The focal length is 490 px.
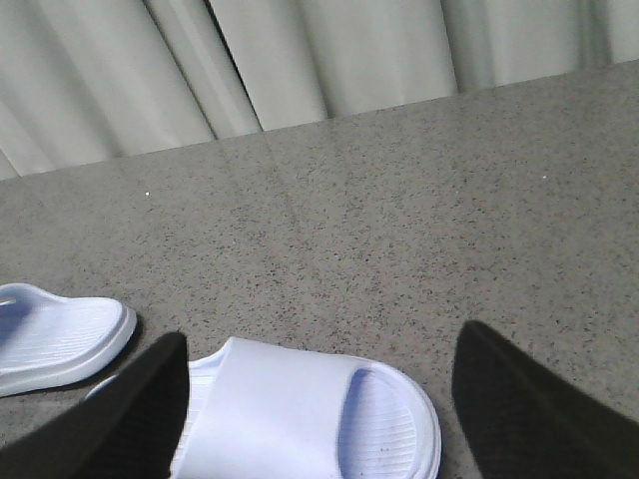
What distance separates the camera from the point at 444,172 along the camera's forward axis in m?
0.47

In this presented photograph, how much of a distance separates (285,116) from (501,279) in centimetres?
40.4

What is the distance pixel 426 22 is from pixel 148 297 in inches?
16.42

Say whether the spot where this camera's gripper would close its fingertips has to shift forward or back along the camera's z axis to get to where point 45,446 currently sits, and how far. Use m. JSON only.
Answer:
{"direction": "back", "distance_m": 0.047}

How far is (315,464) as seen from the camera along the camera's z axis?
0.24 meters

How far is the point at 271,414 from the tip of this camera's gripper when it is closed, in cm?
15.8

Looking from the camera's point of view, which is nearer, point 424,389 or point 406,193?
point 424,389

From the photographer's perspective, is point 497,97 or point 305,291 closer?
point 305,291

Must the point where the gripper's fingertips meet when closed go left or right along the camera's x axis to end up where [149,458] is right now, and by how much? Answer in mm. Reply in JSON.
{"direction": "left", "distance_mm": 33}

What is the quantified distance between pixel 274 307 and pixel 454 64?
0.38m

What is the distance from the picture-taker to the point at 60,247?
58.0 centimetres

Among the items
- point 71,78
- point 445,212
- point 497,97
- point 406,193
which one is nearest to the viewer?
point 445,212

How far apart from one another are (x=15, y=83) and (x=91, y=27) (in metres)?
0.15

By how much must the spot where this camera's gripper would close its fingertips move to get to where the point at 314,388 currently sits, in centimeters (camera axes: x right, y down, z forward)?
(-0.6, 5.6, 15.2)

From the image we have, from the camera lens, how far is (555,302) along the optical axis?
32.1cm

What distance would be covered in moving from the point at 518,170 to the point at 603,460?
0.41 metres

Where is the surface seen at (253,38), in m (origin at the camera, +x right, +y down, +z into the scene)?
(-0.085, -0.232, 0.597)

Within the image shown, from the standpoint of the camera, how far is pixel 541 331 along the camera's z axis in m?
0.31

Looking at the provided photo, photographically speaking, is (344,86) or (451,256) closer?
(451,256)

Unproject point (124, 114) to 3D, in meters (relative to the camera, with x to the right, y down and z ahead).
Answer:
(-0.294, -0.170, 0.727)

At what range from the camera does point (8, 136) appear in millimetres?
762

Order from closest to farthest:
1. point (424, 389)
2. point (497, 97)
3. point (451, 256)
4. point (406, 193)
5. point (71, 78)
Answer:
point (424, 389)
point (451, 256)
point (406, 193)
point (497, 97)
point (71, 78)

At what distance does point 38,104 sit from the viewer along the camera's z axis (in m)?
0.71

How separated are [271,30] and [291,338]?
1.293 feet

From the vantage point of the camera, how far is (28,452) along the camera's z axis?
6.9 cm

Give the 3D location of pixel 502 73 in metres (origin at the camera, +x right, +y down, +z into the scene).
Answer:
(0.210, -0.182, 0.576)

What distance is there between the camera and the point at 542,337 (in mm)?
304
